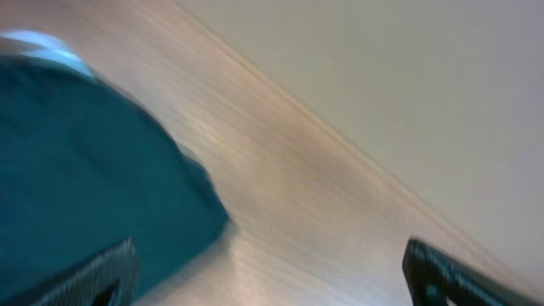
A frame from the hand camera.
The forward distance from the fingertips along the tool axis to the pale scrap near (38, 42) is 29.7 centimeters.
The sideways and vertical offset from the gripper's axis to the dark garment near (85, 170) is 21.3 centimeters to the left and 8.2 centimeters down.
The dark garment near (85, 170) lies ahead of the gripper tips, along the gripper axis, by 20.1 centimeters.
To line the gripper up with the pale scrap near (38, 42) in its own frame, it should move 29.3 centimeters to the left and 4.6 centimeters up.
